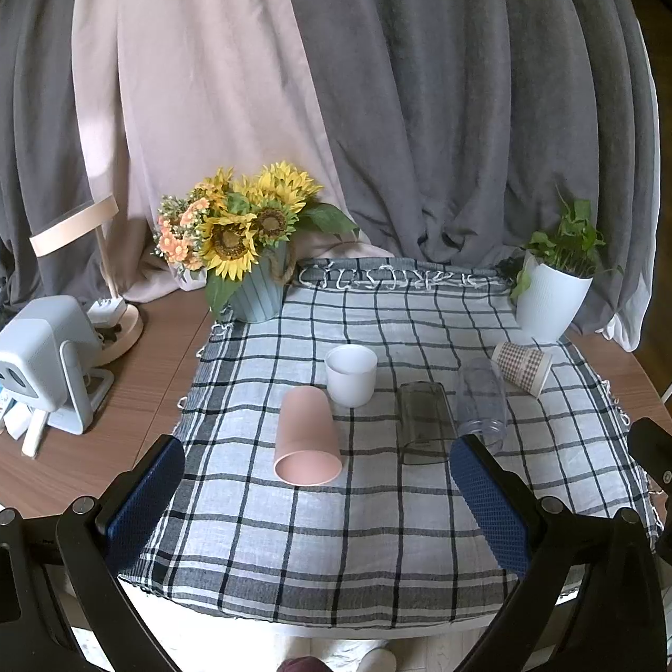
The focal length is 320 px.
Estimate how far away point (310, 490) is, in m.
0.347
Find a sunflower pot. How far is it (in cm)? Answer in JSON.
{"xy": [257, 300], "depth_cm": 55.7}
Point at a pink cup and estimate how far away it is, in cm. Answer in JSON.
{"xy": [316, 438], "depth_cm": 32.8}
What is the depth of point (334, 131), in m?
0.524
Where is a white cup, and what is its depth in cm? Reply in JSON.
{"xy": [351, 364], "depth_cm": 43.1}
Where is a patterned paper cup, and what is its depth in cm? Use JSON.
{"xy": [526, 366], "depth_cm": 40.0}
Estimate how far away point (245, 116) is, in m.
0.463
